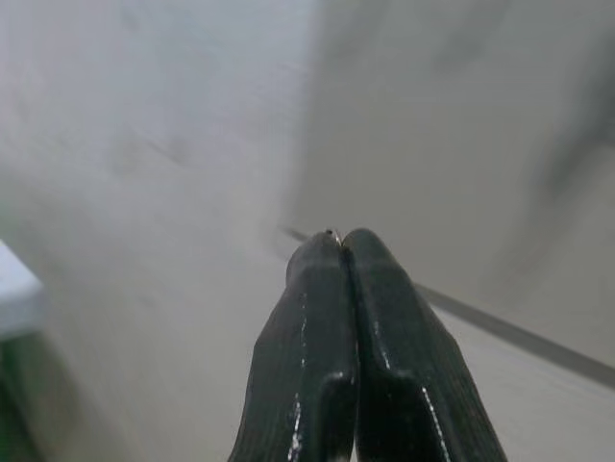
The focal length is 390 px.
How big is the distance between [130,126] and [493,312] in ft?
1.115

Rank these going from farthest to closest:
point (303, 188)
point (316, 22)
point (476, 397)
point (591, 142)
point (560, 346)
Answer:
1. point (303, 188)
2. point (316, 22)
3. point (560, 346)
4. point (591, 142)
5. point (476, 397)

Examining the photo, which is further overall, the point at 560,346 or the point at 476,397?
the point at 560,346

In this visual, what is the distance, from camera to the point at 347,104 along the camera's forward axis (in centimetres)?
20.3

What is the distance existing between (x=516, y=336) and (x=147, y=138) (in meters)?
0.320

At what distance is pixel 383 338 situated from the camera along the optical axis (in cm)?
6.1

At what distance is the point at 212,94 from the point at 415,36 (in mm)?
156

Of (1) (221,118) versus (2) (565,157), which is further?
(1) (221,118)

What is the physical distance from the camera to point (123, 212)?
0.408m

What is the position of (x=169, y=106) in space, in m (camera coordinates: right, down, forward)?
(-0.112, -0.097, 0.314)

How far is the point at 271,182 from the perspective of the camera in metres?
0.255

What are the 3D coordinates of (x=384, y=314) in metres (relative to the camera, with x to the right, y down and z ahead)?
(0.013, 0.014, 0.064)

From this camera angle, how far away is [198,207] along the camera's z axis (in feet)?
1.038

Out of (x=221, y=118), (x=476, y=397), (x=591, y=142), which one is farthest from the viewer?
(x=221, y=118)

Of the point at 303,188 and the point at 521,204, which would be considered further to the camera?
the point at 303,188

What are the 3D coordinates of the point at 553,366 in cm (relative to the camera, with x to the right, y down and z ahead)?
(10.6, 6.0, 16.6)

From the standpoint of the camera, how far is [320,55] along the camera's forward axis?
0.209 m

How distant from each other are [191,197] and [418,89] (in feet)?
0.684

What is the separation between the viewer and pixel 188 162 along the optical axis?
0.313m

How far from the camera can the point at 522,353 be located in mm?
174

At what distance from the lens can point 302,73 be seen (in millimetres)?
221

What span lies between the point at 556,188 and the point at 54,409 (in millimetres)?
1042

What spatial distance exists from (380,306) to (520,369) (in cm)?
14.8
